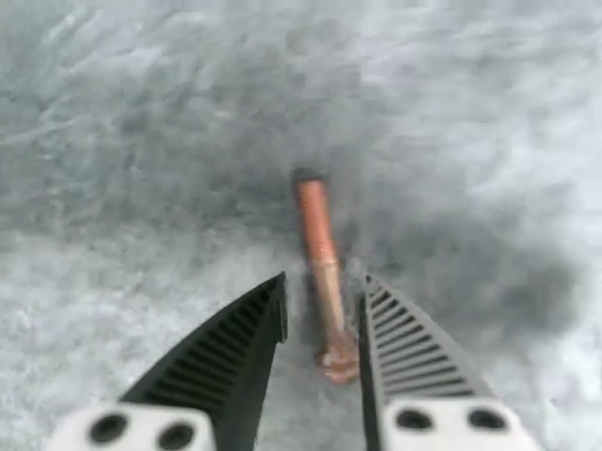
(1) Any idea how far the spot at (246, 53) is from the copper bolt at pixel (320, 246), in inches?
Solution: That's roughly 2.6 in.
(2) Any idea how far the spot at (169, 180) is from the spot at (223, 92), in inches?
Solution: That's roughly 1.3 in.
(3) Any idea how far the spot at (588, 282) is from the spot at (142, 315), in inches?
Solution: That's roughly 6.4 in.
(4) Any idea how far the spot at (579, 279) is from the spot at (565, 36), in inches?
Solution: That's roughly 3.4 in.
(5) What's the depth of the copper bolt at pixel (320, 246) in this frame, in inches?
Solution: 5.7 in.
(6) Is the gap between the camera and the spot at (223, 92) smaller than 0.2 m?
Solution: Yep
